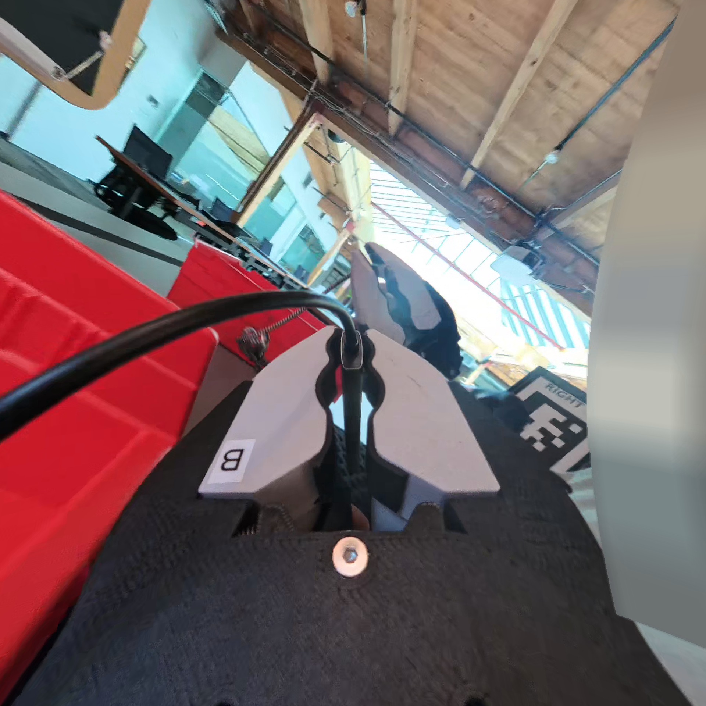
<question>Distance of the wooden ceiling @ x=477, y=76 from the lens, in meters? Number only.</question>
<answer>2.90</answer>
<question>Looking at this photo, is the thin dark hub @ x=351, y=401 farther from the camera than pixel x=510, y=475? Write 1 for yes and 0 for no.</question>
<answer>1</answer>
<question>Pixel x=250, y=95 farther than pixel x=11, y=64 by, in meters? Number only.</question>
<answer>1.76</answer>
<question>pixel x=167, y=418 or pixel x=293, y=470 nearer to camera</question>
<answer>pixel x=293, y=470</answer>
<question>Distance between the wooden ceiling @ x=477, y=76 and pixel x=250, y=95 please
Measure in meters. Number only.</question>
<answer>3.76</answer>
